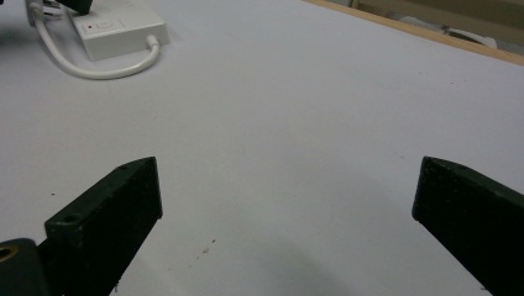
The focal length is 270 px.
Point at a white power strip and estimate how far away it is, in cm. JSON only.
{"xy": [120, 21], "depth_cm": 29.3}
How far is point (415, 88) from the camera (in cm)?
26.2
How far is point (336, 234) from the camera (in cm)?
15.2
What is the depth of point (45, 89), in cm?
24.1
